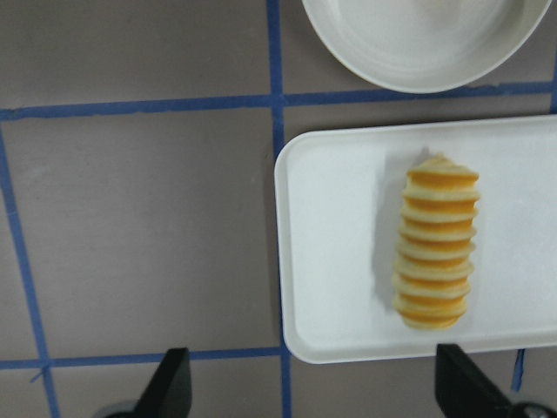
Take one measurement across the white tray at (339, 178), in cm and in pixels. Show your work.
Physical size ≈ 22.4 cm
Edge pixels: (413, 125), (429, 354)
Size in pixels = √((429 − 413)² + (354 − 125)²) = 230 px
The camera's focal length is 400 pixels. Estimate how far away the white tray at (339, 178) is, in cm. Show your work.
Depth = focal length × physical size ÷ size in pixels = 400 × 22.4 ÷ 230 = 39.0 cm
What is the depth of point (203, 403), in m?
0.418
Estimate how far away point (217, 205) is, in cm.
36.1
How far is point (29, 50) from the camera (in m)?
0.322
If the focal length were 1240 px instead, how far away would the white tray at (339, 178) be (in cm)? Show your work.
Depth = focal length × physical size ÷ size in pixels = 1240 × 22.4 ÷ 230 = 120.8 cm
